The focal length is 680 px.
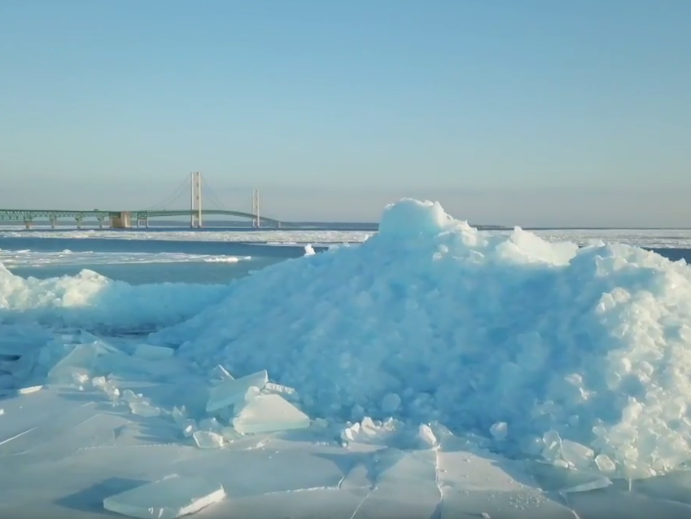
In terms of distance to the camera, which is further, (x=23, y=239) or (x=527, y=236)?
(x=23, y=239)

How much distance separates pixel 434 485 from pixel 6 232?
61.1 meters

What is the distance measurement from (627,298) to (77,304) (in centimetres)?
830

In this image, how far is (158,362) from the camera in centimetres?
663

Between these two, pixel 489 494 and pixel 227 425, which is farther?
pixel 227 425

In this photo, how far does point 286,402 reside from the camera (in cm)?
492

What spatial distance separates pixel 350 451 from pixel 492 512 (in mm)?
1110

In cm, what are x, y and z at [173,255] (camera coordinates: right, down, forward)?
(-676, -16, 2665)

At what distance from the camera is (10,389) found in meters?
5.81

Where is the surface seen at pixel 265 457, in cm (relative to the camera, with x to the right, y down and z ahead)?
(-50, 125, 426)

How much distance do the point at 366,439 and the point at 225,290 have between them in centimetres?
710

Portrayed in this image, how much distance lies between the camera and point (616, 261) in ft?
19.0

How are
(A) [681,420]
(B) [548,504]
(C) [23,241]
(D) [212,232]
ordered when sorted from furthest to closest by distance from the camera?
(D) [212,232]
(C) [23,241]
(A) [681,420]
(B) [548,504]

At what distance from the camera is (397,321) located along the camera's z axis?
596 cm

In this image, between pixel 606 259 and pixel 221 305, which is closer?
pixel 606 259

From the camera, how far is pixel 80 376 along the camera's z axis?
593cm

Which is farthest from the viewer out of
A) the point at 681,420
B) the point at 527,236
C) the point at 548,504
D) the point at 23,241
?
the point at 23,241

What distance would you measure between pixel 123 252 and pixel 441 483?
2598 cm

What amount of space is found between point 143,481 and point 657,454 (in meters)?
3.11

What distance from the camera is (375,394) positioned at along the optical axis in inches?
209

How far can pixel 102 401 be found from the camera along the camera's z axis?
5356 mm

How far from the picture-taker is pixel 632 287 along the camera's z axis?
541cm

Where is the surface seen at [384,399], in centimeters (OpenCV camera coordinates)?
(30, 106, 513)
